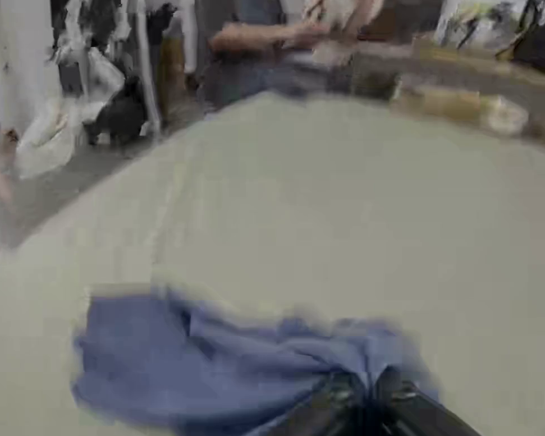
The distance from the camera to the surface at x=473, y=260 is 35.0 cm.
The estimated depth of the surface at x=543, y=311 from the camera is 26.5 cm.
Straight-line distance, the surface at x=375, y=205 to the surface at x=168, y=131: 256.8 cm.
